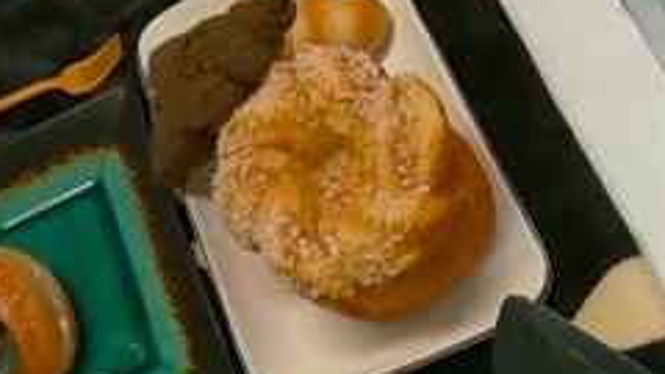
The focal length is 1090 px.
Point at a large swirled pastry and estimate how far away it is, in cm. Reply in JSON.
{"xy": [347, 181], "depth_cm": 51.1}
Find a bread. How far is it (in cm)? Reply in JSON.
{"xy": [9, 283], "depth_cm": 57.6}
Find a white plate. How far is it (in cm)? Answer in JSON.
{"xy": [303, 353], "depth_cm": 54.3}
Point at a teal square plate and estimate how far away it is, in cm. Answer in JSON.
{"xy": [65, 195], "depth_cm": 63.4}
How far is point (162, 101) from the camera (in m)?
0.541
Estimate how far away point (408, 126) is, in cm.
48.2
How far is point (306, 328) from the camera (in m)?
0.549
